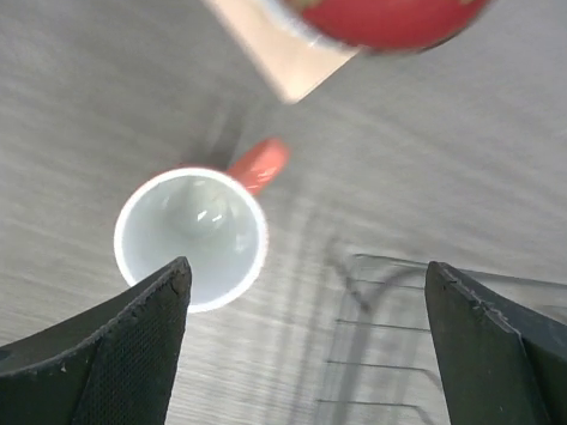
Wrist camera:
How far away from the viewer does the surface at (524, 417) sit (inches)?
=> approximately 3.1in
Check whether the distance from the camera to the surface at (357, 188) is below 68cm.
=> yep
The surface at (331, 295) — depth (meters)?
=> approximately 0.333m
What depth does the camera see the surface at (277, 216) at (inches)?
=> approximately 12.4in
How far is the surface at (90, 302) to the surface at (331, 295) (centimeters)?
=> approximately 15.7cm
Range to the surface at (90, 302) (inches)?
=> approximately 12.0in
